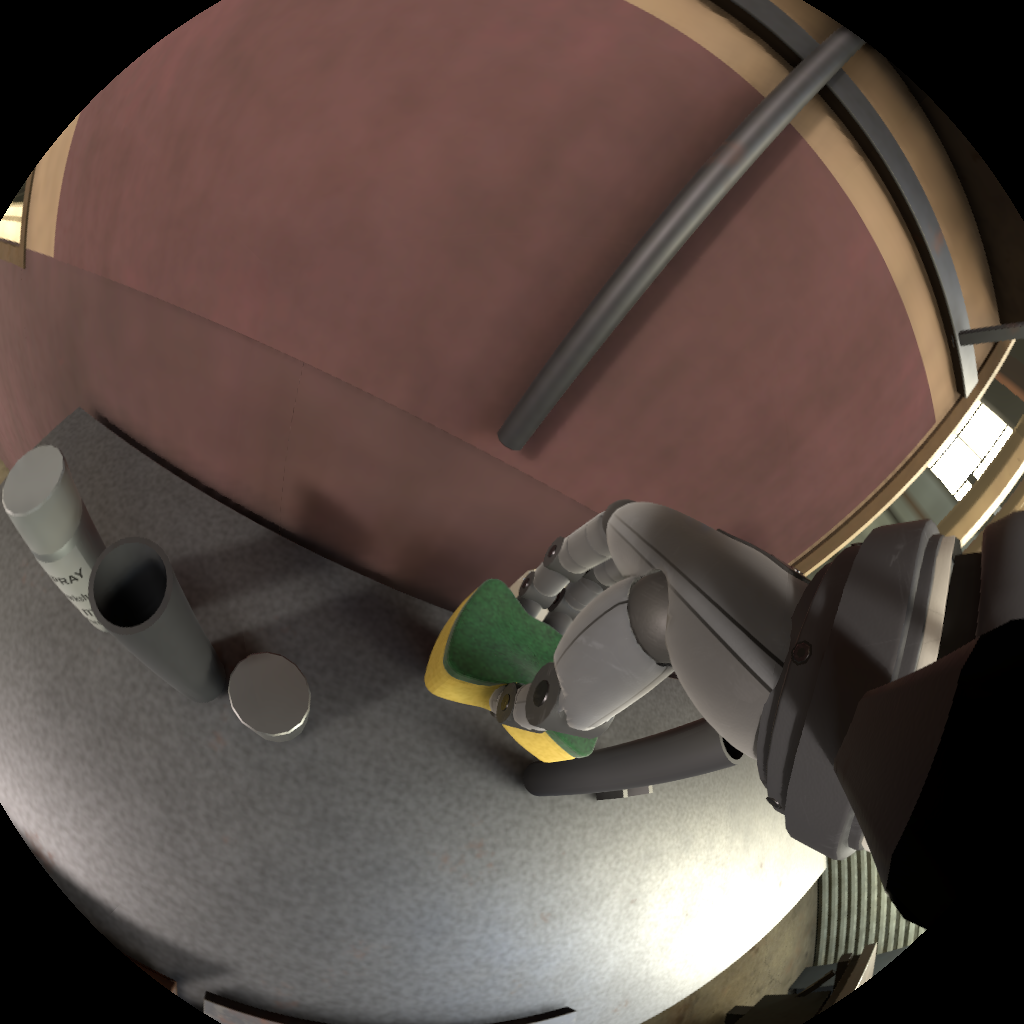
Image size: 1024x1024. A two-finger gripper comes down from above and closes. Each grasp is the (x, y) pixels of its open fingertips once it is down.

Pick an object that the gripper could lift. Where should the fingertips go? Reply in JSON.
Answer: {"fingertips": [[103, 648], [187, 567]]}

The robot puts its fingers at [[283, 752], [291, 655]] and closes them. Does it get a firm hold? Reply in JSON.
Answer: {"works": true}

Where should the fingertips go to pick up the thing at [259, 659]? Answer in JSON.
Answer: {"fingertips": [[254, 744], [290, 656]]}

